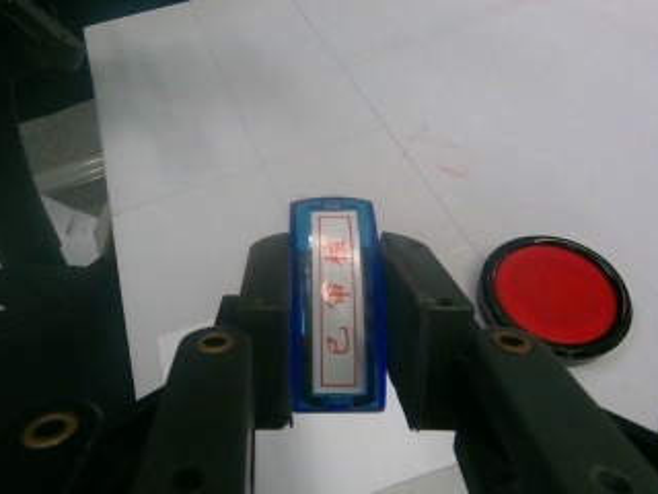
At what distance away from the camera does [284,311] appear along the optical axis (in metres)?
0.08

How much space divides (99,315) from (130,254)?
0.05m

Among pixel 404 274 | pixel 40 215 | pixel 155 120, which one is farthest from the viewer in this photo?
pixel 40 215

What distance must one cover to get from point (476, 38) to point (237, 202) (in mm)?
246

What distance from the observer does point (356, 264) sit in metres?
0.09

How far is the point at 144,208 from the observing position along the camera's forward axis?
29.1 centimetres

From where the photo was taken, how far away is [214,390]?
0.06 meters

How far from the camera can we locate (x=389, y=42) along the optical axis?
1.248 feet

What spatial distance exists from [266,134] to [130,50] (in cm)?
18.4

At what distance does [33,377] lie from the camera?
9.33 inches

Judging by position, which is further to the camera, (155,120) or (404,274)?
(155,120)

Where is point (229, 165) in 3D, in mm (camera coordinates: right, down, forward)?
(-70, -57, 310)

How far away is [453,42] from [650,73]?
0.14 m

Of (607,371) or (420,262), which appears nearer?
(420,262)

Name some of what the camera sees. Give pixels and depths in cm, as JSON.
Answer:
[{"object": "blue stamp", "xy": [334, 305], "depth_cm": 9.0}, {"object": "white paper sheet", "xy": [200, 221], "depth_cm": 28.3}, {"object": "white worktop", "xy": [580, 114], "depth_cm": 32.1}]

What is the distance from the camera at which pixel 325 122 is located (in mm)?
330

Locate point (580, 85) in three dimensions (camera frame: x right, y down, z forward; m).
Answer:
(0.183, -0.118, 0.338)

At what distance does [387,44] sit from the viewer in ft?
1.24
